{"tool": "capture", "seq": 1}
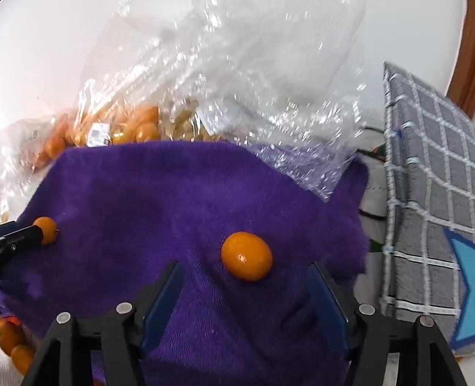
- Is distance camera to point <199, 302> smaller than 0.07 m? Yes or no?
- No
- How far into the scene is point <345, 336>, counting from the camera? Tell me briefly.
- Roughly 0.058 m from the viewpoint.
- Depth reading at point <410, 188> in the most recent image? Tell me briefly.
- Estimated at 0.146 m.
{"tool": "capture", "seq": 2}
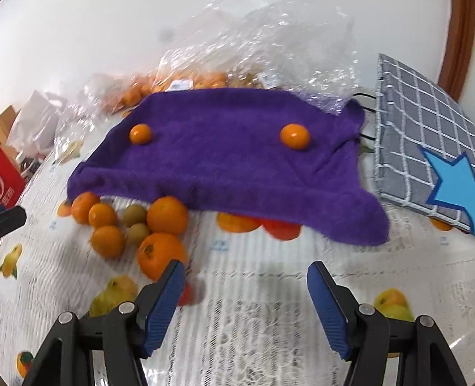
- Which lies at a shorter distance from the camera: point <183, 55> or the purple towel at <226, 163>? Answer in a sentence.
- That's the purple towel at <226, 163>.
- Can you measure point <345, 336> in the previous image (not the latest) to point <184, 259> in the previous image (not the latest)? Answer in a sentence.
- That's roughly 0.131 m.
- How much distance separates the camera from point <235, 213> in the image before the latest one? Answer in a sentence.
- Its depth is about 0.190 m.
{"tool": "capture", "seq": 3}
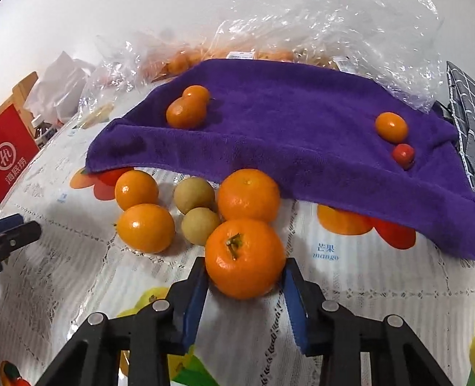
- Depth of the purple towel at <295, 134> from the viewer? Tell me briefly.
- About 0.202 m.
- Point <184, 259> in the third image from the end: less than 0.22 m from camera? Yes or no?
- Yes
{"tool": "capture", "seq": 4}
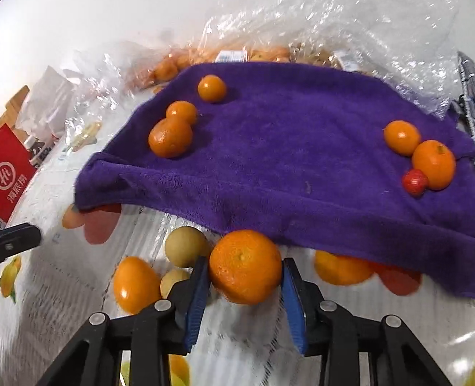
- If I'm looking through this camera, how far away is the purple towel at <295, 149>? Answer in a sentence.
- I'd estimate 0.186 m.
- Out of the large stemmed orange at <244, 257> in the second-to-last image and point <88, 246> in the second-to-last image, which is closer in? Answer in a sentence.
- The closer one is the large stemmed orange at <244, 257> in the second-to-last image.
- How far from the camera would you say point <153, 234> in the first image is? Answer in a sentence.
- I'd estimate 0.181 m.
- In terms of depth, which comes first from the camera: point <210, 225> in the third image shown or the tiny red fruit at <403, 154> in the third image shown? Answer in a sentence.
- The nearer one is point <210, 225> in the third image shown.
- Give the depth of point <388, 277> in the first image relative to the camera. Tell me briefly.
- Around 0.127 m.
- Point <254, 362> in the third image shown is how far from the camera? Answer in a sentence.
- I'd estimate 0.089 m.
